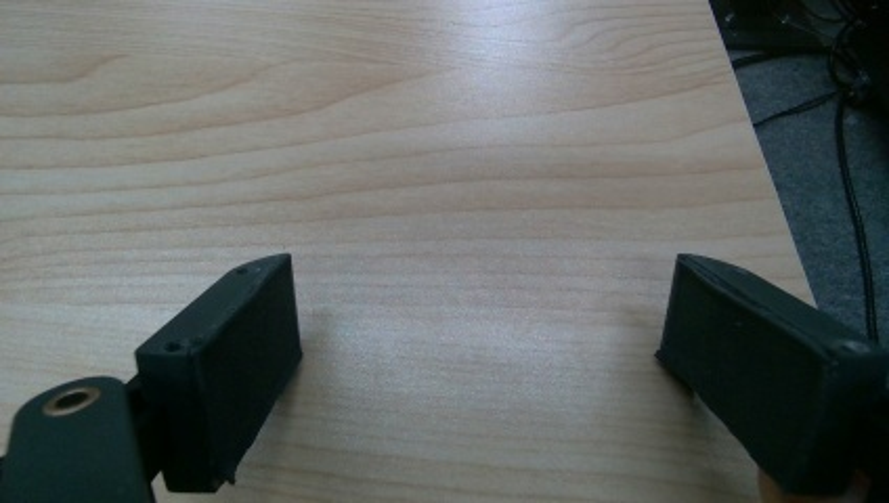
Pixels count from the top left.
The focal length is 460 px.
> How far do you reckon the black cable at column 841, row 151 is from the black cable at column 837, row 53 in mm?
345 mm.
